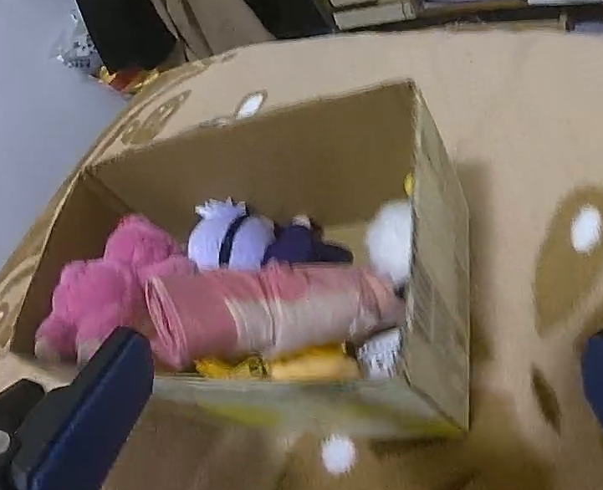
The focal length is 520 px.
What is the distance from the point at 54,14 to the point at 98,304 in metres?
1.236

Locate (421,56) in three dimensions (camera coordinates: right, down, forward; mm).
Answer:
(106, -169, 432)

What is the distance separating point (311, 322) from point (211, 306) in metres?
0.048

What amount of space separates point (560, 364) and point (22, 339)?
30.4 centimetres

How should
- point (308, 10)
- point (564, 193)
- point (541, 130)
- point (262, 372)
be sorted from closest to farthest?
point (262, 372), point (564, 193), point (541, 130), point (308, 10)

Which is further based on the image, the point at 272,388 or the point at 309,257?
the point at 309,257

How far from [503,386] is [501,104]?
212mm

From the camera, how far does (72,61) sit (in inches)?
46.66

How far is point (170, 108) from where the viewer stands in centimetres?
61.4

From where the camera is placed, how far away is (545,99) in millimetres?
331

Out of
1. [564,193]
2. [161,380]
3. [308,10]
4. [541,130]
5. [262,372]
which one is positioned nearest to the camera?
[161,380]

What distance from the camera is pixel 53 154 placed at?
4.217 feet

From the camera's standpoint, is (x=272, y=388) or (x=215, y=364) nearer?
(x=272, y=388)

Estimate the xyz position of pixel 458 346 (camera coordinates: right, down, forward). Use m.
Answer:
(0.073, 0.049, 0.233)

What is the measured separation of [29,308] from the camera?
29.2cm

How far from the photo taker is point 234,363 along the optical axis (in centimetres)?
22.9

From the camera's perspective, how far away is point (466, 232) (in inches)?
11.41

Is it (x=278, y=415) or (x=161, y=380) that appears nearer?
(x=161, y=380)

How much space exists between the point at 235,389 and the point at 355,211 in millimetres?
164

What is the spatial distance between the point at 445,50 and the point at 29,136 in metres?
1.179

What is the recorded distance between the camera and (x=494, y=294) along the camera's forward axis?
0.272 metres

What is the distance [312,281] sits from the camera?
0.829 feet

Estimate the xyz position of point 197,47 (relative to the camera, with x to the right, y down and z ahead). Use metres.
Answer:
(-0.274, -0.493, 1.229)
